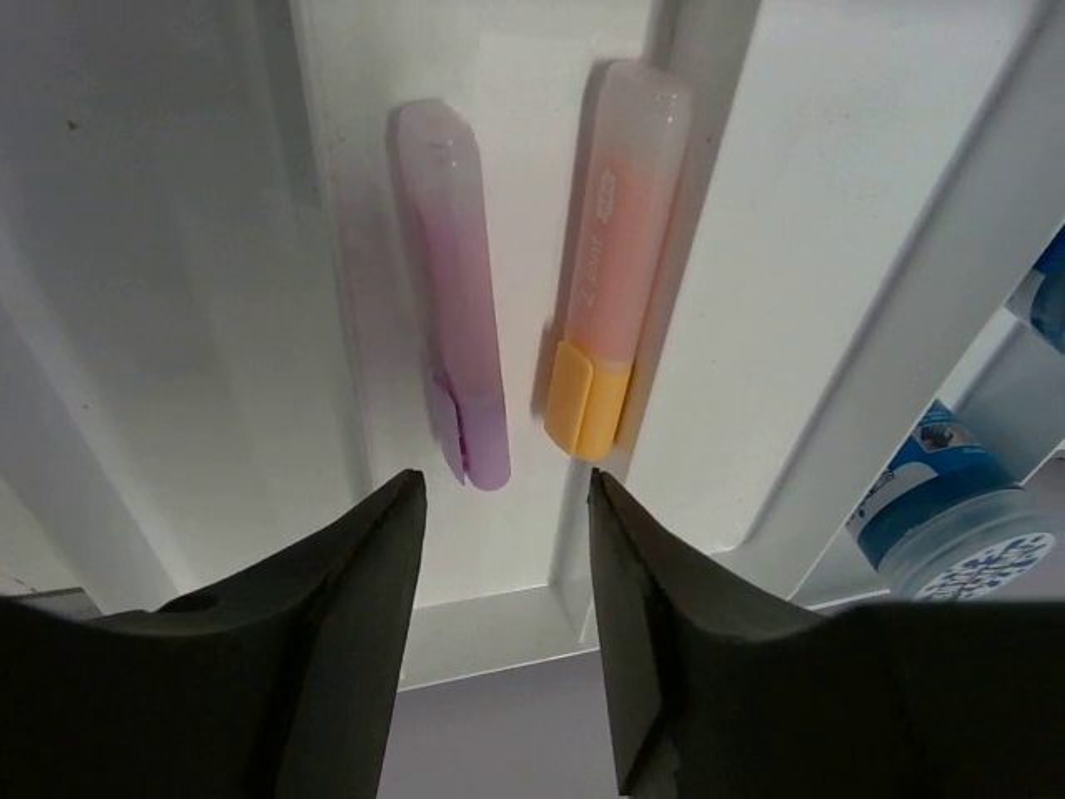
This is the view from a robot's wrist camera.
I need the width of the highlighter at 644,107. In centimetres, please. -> Around 2.0 cm.
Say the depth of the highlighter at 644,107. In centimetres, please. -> Around 14.1 cm.
